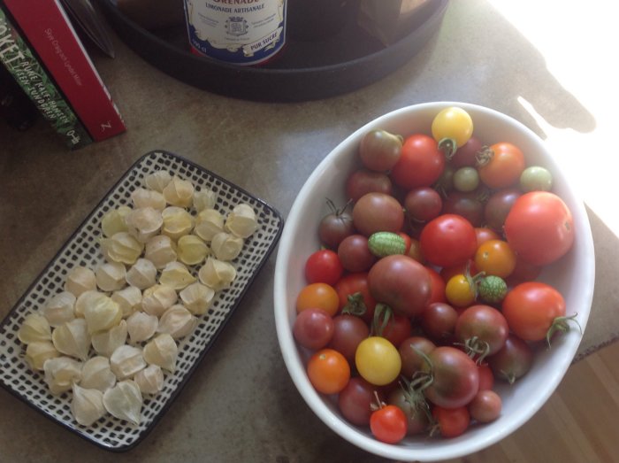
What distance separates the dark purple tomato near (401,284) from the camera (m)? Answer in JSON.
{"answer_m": 0.609}
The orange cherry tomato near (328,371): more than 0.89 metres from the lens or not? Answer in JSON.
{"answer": false}
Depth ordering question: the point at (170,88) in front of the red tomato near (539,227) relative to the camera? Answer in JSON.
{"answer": false}
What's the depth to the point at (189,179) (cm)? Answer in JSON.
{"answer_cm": 72.1}
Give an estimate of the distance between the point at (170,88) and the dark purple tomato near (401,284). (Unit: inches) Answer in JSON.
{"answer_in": 12.2}
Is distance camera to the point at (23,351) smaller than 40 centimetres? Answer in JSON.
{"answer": false}
